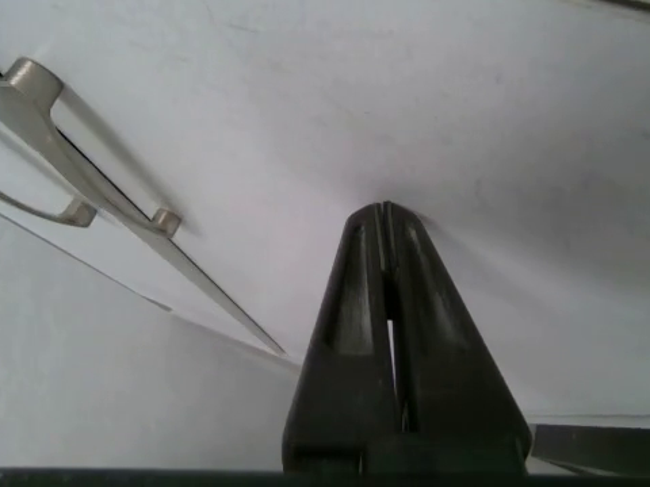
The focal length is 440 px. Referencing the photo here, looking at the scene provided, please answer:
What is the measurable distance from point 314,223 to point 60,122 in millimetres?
109

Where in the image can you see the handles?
(49, 149)

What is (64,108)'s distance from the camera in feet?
0.559

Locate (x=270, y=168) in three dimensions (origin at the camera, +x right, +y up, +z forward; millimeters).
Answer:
(-18, 25, 147)

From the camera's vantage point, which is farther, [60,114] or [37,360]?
[37,360]

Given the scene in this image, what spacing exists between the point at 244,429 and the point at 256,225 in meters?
0.777

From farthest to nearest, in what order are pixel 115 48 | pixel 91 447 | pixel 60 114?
pixel 91 447 → pixel 60 114 → pixel 115 48

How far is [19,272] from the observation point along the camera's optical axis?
1004 millimetres

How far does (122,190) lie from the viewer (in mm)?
226

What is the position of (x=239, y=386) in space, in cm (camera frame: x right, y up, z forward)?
(-17.1, -28.5, 89.7)

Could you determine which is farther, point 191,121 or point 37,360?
point 37,360

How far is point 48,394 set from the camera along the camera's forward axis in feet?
3.019

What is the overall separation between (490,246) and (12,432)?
1082 millimetres

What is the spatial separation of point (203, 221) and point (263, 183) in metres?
0.076

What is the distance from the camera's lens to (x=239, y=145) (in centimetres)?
14.3

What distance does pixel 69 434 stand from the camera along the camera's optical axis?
0.894 meters

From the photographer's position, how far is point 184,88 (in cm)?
12.7

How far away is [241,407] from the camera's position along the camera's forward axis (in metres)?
0.885
